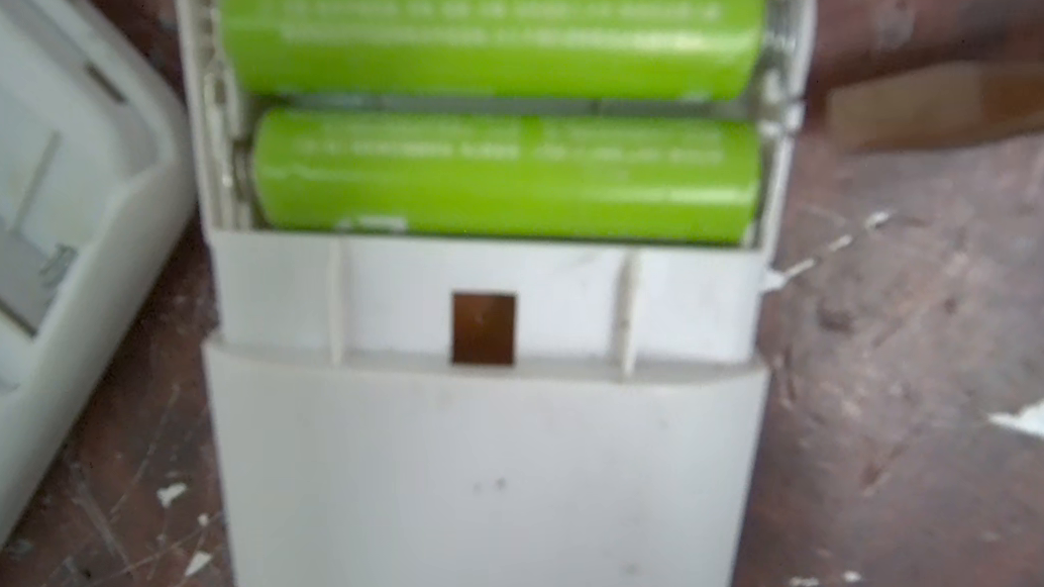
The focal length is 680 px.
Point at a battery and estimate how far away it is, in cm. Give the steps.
Pixel: (398, 173)
Opposite edges: (252, 165), (759, 183)
Size in pixels = sqrt((759 - 252)**2 + (183 - 165)**2) = 507 px
Real size ~ 4.5 cm
Depth = focal length * real size / size in pixels = 680 * 4.5 / 507 = 6.0 cm
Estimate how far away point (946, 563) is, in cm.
8.0
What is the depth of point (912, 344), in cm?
7.2
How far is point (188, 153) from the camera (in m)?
0.071
